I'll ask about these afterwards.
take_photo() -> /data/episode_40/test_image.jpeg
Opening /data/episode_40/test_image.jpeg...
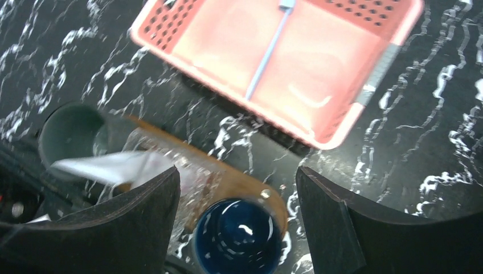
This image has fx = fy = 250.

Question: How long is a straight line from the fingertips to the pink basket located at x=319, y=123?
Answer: Something like 23.7 cm.

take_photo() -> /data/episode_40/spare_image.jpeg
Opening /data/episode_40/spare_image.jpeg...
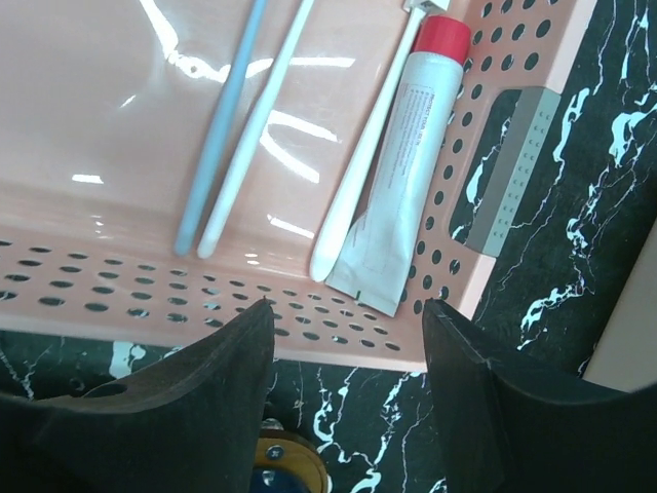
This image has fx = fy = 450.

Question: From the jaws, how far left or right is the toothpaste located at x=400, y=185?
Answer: I'd say 3.3 cm to the right.

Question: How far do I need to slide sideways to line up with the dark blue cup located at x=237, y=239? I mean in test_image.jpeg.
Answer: My estimate is 0.2 cm to the right.

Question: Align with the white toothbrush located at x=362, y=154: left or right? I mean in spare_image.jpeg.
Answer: Easy: right.

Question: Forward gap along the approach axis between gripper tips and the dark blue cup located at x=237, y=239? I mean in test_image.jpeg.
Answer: 2.0 cm forward.

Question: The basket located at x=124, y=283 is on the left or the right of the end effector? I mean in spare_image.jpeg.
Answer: The basket located at x=124, y=283? left.

